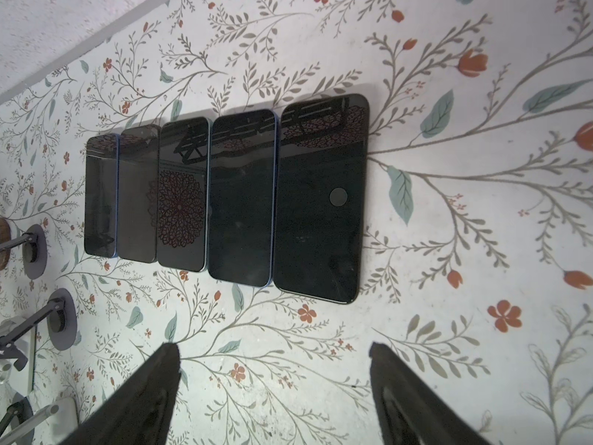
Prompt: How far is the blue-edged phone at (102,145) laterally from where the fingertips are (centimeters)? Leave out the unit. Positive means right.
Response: -21.9

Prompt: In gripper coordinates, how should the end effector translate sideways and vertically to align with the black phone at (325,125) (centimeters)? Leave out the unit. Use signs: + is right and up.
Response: +4.2, +5.9

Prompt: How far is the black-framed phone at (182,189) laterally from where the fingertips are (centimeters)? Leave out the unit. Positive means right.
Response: -9.4

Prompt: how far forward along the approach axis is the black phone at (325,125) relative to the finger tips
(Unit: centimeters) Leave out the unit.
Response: 14.4

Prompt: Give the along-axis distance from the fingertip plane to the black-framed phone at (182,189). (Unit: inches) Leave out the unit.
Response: 7.3

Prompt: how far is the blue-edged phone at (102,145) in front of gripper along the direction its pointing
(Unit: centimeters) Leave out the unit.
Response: 26.5

